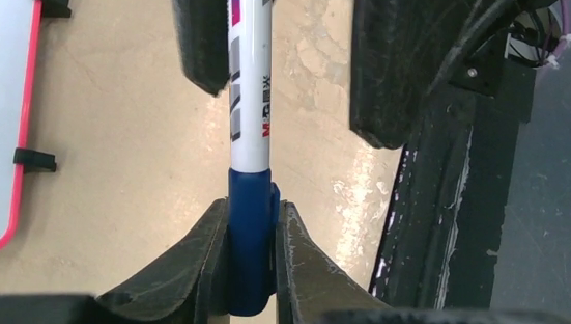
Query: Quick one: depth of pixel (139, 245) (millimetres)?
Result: Pixel (139, 245) sits about 388 millimeters away.
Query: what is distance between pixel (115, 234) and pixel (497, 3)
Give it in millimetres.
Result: roughly 367 millimeters
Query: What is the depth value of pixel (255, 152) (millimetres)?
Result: That's 108 millimeters.
